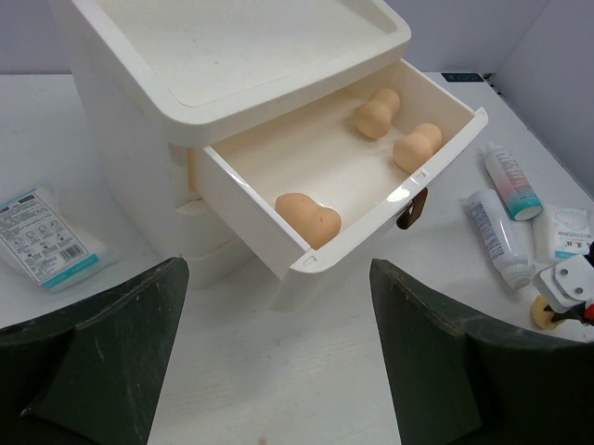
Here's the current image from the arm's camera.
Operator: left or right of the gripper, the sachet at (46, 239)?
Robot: left
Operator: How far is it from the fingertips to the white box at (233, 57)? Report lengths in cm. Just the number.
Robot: 20.9
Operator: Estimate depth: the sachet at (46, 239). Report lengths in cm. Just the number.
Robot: 37.5
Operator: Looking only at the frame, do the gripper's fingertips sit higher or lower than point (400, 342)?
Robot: higher
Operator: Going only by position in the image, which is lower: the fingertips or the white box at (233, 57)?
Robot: the fingertips
